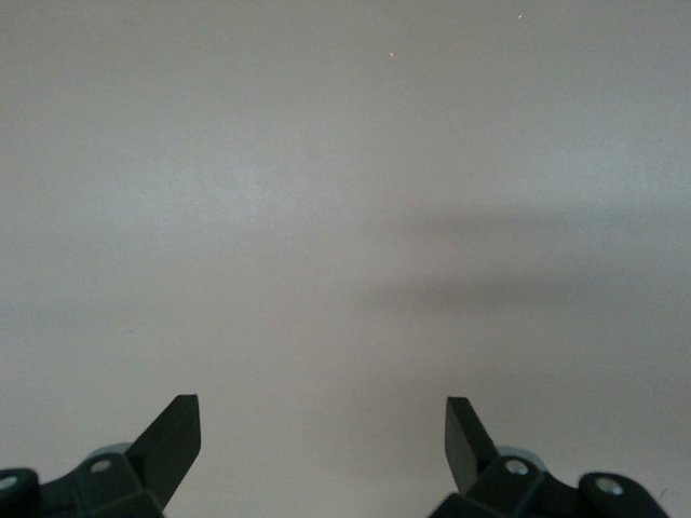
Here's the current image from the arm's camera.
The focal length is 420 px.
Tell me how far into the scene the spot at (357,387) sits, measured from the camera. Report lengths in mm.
Somewhere near 564 mm.

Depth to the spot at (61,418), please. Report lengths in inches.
I'd say 23.1 in.

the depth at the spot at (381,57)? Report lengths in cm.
Around 49.7 cm.

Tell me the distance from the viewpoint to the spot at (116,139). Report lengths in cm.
52.4 cm from the camera.

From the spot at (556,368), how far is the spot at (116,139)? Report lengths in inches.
~25.1 in

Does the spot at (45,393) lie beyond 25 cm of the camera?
yes

